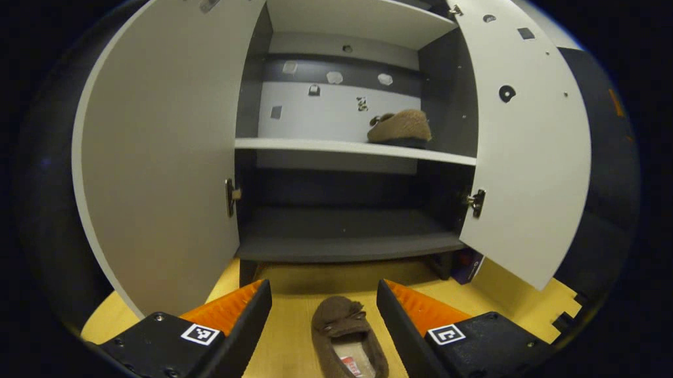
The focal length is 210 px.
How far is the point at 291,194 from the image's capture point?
565 mm

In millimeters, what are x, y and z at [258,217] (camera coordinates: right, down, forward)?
(-173, 72, 441)

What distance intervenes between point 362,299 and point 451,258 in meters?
0.226

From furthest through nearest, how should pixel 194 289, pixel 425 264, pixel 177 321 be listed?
pixel 425 264 → pixel 194 289 → pixel 177 321

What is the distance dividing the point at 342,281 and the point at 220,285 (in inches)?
10.07

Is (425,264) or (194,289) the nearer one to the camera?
(194,289)

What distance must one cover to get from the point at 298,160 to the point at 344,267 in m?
0.326

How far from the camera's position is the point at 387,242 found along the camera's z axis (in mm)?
366

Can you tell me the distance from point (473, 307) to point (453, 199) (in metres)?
0.280

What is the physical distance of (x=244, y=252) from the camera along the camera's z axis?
29.0cm

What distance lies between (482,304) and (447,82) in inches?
23.71

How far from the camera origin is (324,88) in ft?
1.713

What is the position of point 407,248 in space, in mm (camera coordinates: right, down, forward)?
(128, 118, 345)

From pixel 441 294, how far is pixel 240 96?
0.594 meters

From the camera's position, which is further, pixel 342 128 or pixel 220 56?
pixel 342 128

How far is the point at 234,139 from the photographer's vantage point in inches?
10.85

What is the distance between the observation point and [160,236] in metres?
0.115

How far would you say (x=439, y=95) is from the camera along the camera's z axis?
1.533 ft

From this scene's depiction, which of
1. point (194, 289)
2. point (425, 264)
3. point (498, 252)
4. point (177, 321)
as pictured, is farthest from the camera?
point (425, 264)

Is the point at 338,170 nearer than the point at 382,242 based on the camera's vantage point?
No

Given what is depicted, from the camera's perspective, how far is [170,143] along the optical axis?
0.404 feet

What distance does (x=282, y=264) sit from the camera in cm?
44.1

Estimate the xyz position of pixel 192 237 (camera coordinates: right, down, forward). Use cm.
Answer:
(-14.0, 5.3, 16.6)
